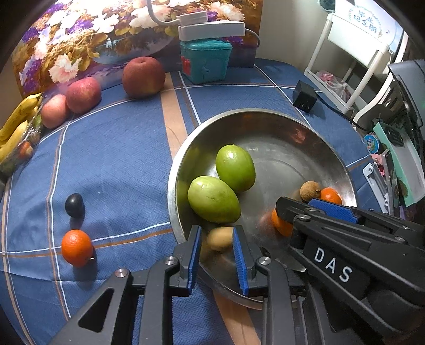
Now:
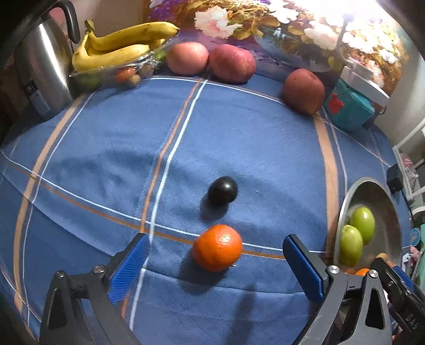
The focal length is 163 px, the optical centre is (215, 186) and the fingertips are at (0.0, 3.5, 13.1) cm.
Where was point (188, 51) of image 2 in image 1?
[49, 108]
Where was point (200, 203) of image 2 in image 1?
[70, 221]
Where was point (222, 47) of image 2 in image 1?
[69, 89]
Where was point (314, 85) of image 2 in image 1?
[140, 68]
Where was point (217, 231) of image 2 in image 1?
[66, 235]
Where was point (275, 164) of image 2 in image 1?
[111, 161]
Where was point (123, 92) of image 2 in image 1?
[27, 164]
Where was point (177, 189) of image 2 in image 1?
[59, 218]
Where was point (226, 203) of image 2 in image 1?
[82, 212]
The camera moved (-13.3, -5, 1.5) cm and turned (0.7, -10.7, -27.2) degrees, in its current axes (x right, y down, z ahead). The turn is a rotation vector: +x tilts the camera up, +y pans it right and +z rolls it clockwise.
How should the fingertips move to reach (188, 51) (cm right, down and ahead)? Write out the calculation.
In image 1: (49, 108)
Lens distortion: too large to triangulate
Depth ≈ 18.5 cm
Right of the camera ≈ -4.0 cm
Down from the camera ≈ -20.9 cm
Offset = (right, down, depth) − fingertips = (-4.0, -20.9, 18.5) − (0.0, 3.5, 13.1) = (-4.0, -24.4, 5.4) cm
Would closing now pinch that exact spot? no
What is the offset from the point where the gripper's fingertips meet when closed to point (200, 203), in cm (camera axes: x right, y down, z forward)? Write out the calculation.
In image 1: (70, 221)
Lens distortion: too large to triangulate
Depth ≈ 14.9 cm
Right of the camera = (x − centre x) × depth ÷ focal length = (200 − 215) × 14.9 ÷ 163 = -1.4 cm
Down from the camera = (y − centre y) × depth ÷ focal length = (203 − 186) × 14.9 ÷ 163 = 1.6 cm
Offset = (right, down, depth) − fingertips = (-1.4, 1.6, 14.9) − (0.0, 3.5, 13.1) = (-1.4, -1.9, 1.8) cm
Would closing now pinch that exact spot? no
